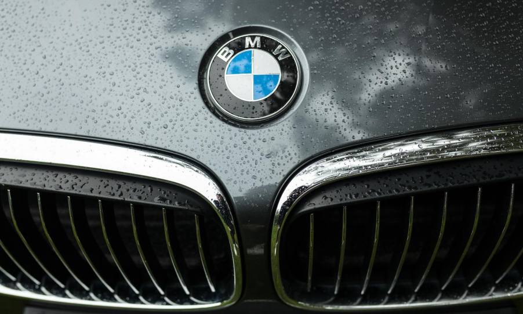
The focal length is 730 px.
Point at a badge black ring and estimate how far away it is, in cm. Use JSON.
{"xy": [264, 116], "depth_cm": 62.2}
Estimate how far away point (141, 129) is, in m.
0.626
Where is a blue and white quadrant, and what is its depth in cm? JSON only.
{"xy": [253, 75], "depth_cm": 62.8}
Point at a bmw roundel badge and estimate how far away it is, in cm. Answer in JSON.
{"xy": [253, 78], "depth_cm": 62.8}
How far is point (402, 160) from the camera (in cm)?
61.6
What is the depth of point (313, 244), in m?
0.639
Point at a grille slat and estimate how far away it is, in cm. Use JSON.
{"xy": [494, 239], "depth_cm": 64.2}
